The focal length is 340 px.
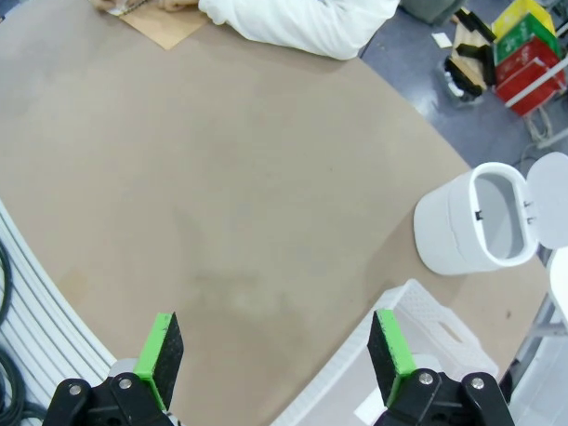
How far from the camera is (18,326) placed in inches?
18.29

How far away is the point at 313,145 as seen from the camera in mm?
484

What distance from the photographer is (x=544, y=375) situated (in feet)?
4.010

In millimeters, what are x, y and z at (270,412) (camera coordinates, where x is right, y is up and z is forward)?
(-18, -258, 386)

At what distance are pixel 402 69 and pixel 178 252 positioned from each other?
5.650ft

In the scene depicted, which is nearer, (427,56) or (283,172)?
(283,172)

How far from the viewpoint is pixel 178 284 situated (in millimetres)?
408

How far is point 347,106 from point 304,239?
0.225 metres

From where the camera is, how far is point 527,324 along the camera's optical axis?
0.481 metres

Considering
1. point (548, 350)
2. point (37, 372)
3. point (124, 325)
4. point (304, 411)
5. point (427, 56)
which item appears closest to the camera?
point (304, 411)

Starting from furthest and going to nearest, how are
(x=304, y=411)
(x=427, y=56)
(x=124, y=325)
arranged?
(x=427, y=56)
(x=124, y=325)
(x=304, y=411)

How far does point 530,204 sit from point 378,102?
288 mm

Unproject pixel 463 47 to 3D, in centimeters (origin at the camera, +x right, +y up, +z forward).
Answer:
(112.1, 104.3, 173.7)

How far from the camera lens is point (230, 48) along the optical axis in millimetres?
503

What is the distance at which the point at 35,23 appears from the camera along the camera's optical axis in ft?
1.511

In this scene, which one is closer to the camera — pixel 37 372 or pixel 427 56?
pixel 37 372

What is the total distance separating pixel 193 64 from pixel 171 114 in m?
0.097

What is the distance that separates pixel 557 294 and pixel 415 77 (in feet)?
4.933

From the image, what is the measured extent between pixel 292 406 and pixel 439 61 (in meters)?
2.029

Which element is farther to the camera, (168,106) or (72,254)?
(168,106)

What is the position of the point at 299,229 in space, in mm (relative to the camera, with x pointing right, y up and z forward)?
(21, -22, 451)

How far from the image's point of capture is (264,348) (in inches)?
15.99

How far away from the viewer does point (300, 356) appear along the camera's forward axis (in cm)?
41.1
